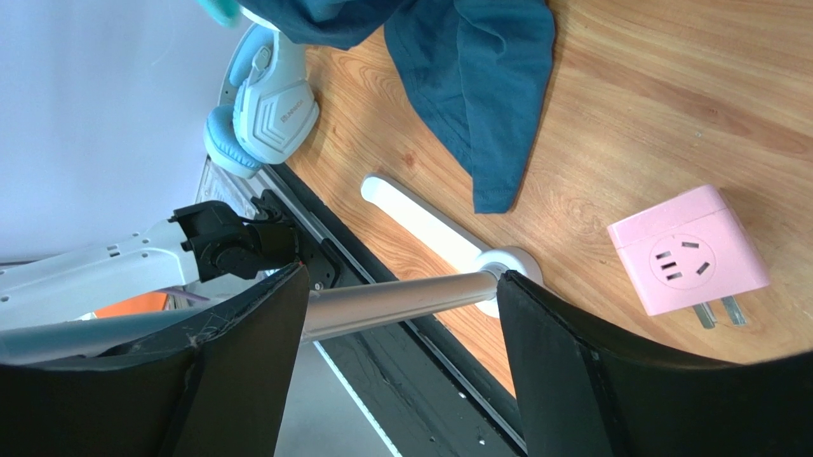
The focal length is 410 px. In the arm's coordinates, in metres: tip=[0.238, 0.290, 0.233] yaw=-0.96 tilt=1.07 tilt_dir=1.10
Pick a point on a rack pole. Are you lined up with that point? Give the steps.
Rack pole: pixel (410, 297)
Where the gripper would land, going straight down: (588, 249)
Offset right in the picture: about -0.053 m
Offset up in the picture: about -0.023 m
Picture right, in the arm's axes = (cos(yaw), sin(yaw)) = (cos(-0.96), sin(-0.96)) = (0.574, -0.819)
Picture up, in the arm's axes = (-sin(yaw), cos(yaw)) = (0.819, 0.574)
Move = offset right * picture right + offset up * picture up = -0.053 * (0.574, -0.819) + (-0.023) * (0.819, 0.574) = (-0.049, 0.030) m
Goal = tip + move = (0.238, 0.290) + (-0.049, 0.030) = (0.189, 0.320) m
Length of the move = sqrt((-0.049)^2 + 0.030^2) = 0.057 m
Lined up (within 0.02 m)? 0.057 >= 0.02, so no
